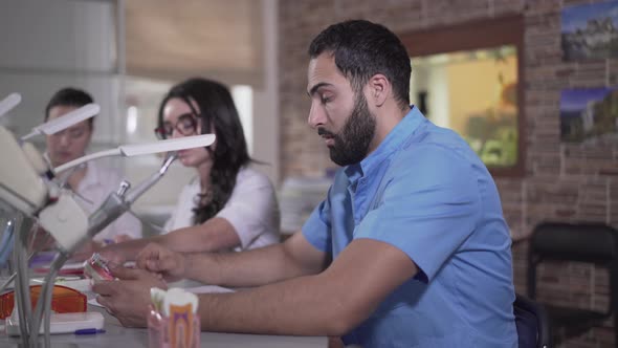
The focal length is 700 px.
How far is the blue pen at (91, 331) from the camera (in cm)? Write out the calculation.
Edges: (74, 332), (105, 330)
Actual size across the line of sight ≈ 5.6 cm
Size in the image = sqrt((105 - 74)^2 + (332 - 330)^2) = 31 px
Distance from the camera = focal length * actual size / size in the image = 700 * 5.6 / 31 = 126.5 cm
